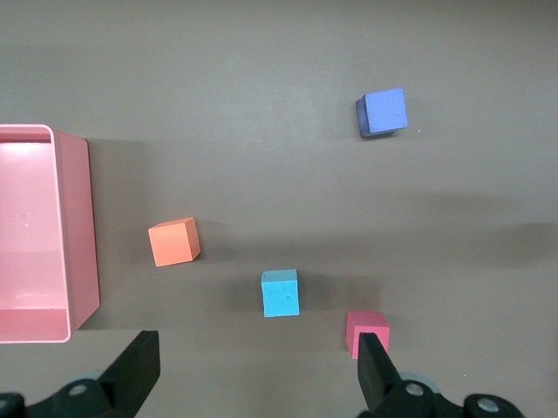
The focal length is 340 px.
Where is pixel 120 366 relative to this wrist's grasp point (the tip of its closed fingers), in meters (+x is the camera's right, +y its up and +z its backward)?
(-0.047, 0.008, 0.045)

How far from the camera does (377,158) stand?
0.57m

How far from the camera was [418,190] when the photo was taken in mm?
583

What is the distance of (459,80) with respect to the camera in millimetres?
560

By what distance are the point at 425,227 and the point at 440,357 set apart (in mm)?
250

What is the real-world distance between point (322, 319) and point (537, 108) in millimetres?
518

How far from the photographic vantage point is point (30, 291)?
0.59 metres

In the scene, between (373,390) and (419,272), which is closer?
(373,390)

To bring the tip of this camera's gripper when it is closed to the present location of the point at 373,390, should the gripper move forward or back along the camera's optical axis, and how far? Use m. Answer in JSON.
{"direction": "back", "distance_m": 0.038}

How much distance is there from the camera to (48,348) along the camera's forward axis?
614mm

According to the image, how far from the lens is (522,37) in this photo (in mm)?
552

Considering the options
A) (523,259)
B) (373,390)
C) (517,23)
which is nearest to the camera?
(373,390)

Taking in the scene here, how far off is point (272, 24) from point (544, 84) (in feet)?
1.52

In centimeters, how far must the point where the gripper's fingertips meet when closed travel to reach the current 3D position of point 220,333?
48.6

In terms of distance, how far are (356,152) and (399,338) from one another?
34.8 cm

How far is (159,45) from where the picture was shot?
54.8 cm

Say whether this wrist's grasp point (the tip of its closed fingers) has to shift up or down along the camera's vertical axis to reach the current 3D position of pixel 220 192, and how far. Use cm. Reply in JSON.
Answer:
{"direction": "up", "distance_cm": 9.6}

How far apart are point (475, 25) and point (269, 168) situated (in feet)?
1.35

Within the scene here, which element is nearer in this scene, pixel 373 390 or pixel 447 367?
pixel 373 390

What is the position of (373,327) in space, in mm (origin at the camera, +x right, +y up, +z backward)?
(150, -188, -549)

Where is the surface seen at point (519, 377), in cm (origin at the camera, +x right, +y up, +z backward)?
(44.7, -31.1, -63.1)

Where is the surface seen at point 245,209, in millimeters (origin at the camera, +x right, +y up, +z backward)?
(-63, 6, -584)

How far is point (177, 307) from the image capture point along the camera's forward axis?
1.988 feet

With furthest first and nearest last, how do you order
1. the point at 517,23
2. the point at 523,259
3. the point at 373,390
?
the point at 523,259 → the point at 517,23 → the point at 373,390

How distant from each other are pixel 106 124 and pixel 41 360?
448mm

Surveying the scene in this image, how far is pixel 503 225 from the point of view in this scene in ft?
1.95

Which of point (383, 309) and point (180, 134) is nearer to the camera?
point (180, 134)
